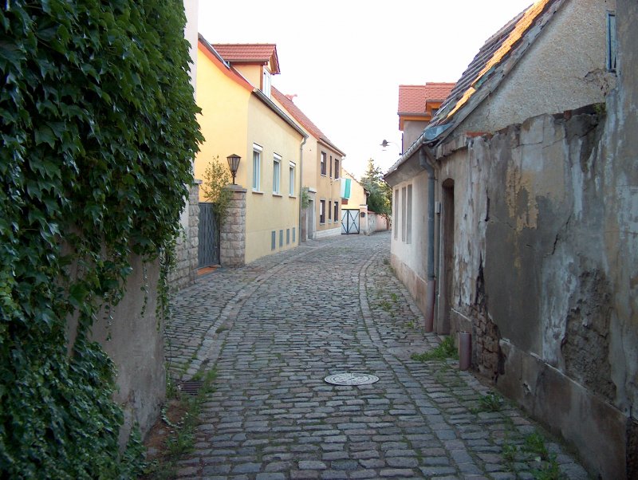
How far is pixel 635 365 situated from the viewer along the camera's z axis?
3.94 metres

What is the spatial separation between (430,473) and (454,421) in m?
1.24

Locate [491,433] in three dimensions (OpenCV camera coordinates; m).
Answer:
(1.45, 1.63, 5.39)

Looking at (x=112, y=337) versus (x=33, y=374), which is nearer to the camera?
(x=33, y=374)

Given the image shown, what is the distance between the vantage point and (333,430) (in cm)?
552

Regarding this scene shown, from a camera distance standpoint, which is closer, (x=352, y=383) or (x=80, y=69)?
(x=80, y=69)

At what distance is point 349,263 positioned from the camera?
71.7ft

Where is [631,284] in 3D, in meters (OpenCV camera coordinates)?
(1.96, 0.28, 4.02)

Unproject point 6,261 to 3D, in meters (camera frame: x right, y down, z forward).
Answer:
(-1.26, 0.09, 2.57)

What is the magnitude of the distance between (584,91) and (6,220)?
913 cm

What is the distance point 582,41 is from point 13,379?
9214mm

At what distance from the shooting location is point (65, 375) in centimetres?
330

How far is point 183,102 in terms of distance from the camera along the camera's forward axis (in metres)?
5.34

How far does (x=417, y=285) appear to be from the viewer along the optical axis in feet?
41.1

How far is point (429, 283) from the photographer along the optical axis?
1045 cm

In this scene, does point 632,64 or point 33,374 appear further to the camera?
point 632,64

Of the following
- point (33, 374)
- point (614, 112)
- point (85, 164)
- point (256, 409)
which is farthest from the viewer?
point (256, 409)

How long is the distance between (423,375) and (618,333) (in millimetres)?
3492

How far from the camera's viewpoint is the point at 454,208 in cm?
901

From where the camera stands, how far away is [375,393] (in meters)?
6.70

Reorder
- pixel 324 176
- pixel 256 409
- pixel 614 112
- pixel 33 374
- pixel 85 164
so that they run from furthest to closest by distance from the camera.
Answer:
pixel 324 176, pixel 256 409, pixel 614 112, pixel 85 164, pixel 33 374

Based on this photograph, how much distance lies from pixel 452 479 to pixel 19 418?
2931mm

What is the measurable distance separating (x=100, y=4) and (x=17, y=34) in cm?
118
